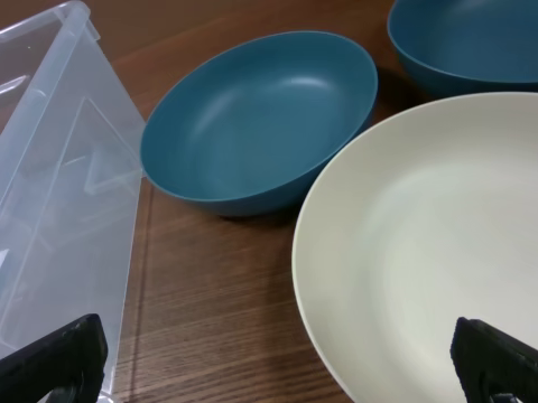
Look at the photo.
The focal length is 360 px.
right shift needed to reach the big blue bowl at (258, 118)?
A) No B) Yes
A) No

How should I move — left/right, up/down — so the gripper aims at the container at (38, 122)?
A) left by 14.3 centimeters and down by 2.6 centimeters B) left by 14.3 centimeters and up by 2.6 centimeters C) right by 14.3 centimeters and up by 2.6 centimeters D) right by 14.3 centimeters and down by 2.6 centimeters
B) left by 14.3 centimeters and up by 2.6 centimeters

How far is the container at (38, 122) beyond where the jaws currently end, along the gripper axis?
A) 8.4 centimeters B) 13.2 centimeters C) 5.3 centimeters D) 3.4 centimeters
B) 13.2 centimeters

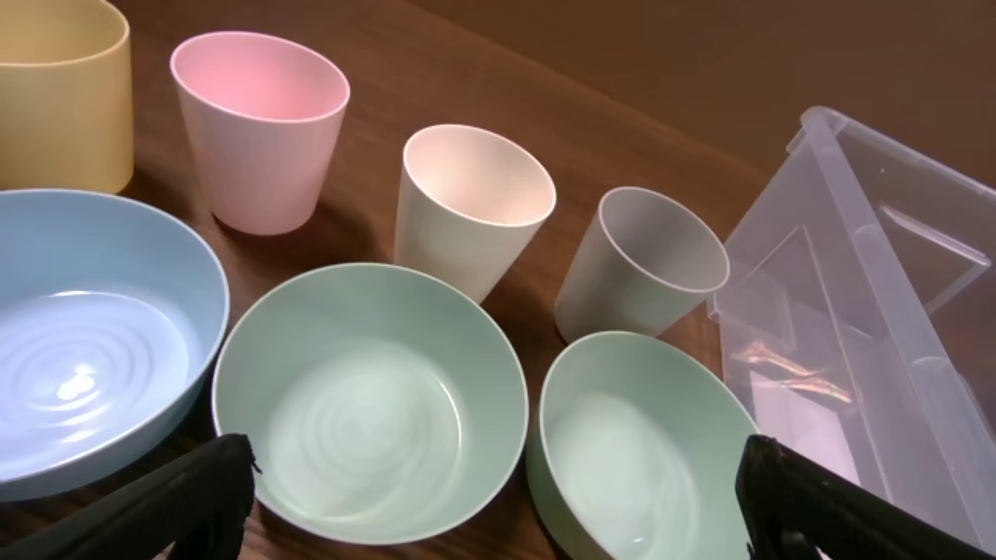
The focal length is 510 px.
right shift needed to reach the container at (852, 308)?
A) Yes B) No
A) Yes

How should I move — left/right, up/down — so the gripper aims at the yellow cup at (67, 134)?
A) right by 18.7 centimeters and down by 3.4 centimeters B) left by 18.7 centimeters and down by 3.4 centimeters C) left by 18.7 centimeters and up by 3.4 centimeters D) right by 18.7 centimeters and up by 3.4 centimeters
C) left by 18.7 centimeters and up by 3.4 centimeters

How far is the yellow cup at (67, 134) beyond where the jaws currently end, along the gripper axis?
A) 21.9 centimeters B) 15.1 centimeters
B) 15.1 centimeters

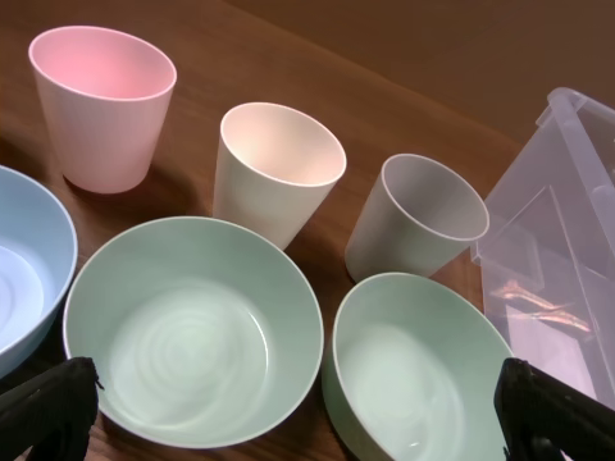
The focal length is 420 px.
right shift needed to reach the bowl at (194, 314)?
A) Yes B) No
B) No

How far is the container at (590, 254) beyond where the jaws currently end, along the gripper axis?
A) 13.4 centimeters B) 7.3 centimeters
A) 13.4 centimeters

